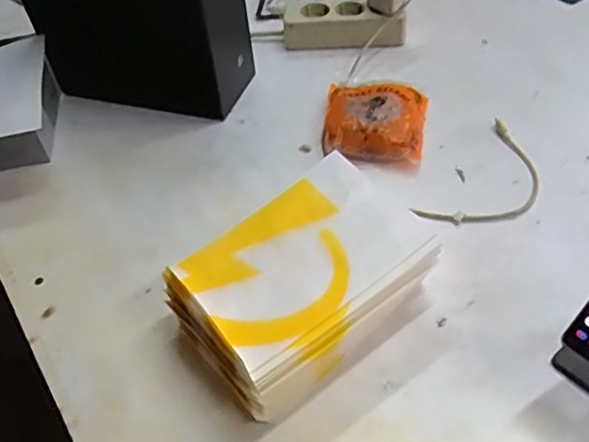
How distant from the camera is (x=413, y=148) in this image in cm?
57.7

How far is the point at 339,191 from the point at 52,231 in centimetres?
30.8

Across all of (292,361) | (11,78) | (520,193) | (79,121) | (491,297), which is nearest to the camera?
(292,361)

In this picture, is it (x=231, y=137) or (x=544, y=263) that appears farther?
(x=231, y=137)

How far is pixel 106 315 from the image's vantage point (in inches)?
19.66

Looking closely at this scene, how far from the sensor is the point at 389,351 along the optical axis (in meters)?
0.449

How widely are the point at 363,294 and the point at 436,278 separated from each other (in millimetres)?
113

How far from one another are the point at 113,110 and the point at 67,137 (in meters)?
0.068

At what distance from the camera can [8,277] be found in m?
0.538

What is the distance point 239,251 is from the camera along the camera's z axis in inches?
17.49

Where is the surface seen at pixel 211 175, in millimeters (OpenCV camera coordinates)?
(-88, -48, 599)

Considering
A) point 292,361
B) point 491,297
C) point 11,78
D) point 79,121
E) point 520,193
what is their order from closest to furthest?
point 292,361
point 491,297
point 520,193
point 11,78
point 79,121

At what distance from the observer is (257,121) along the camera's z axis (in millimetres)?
658

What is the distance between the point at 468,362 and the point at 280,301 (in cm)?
15.7

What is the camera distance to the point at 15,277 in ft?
1.771

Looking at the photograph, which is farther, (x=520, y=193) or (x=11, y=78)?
(x=11, y=78)

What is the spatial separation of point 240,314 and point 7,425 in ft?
3.914

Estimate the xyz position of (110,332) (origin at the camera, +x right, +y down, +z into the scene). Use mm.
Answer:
(-159, 96, 487)

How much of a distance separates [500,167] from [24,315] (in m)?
0.476

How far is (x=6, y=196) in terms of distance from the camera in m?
0.620

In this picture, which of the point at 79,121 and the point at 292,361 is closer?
the point at 292,361

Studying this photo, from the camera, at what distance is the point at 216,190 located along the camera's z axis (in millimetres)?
586

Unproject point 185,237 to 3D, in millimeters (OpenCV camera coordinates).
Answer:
(-107, 16, 554)
